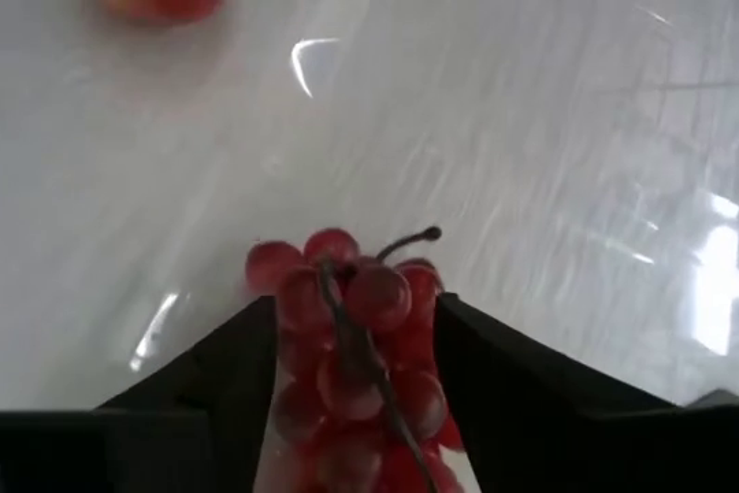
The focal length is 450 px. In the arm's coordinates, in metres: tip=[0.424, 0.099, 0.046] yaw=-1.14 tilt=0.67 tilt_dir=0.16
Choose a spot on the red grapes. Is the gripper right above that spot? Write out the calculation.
Red grapes: pixel (353, 362)
Where the gripper would land: (365, 320)
Offset right in the image ≈ -0.003 m
Offset up in the image ≈ -0.010 m
Image right, in the arm's axes = (cos(yaw), sin(yaw)) = (cos(-1.14), sin(-1.14)) = (0.418, -0.909)
Image up, in the arm's axes = (-sin(yaw), cos(yaw)) = (0.909, 0.418)
Move = offset right × image right + offset up × image up = -0.003 × (0.418, -0.909) + (-0.010) × (0.909, 0.418) = (-0.010, -0.001) m
New position = tip + move = (0.424, 0.099) + (-0.010, -0.001) = (0.414, 0.098) m
Length of the move = √((-0.010)² + (-0.001)²) = 0.010 m
Lined up (within 0.02 m)? 0.010 < 0.02, so yes
